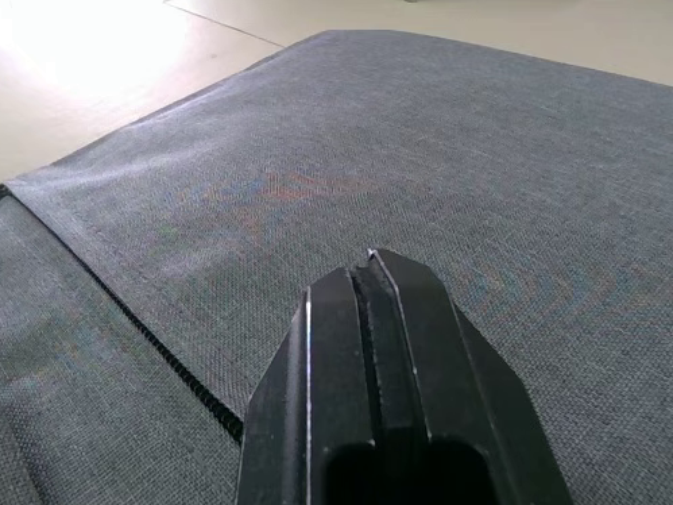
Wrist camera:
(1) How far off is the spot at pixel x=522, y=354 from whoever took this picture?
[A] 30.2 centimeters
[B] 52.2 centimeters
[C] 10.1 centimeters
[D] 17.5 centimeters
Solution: [C]
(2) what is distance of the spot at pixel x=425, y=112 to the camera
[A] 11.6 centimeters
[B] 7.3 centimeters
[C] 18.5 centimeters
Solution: [C]
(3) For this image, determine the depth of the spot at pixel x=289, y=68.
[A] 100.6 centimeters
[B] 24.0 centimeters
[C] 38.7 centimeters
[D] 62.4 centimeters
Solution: [B]
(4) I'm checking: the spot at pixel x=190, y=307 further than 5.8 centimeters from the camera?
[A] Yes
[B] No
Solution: [A]
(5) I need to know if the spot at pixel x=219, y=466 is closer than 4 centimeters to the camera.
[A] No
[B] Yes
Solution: [A]
